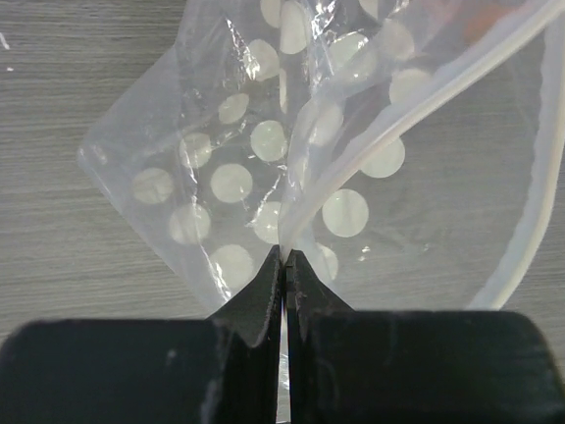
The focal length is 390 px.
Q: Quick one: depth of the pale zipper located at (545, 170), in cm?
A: 33.4
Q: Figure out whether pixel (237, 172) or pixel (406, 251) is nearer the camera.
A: pixel (237, 172)
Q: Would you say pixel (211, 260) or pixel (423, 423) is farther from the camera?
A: pixel (211, 260)
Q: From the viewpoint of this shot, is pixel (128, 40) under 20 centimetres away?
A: no
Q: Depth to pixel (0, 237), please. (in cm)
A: 28.9
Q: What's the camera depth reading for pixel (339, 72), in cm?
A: 28.6
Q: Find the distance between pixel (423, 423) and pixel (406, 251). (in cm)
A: 32.8
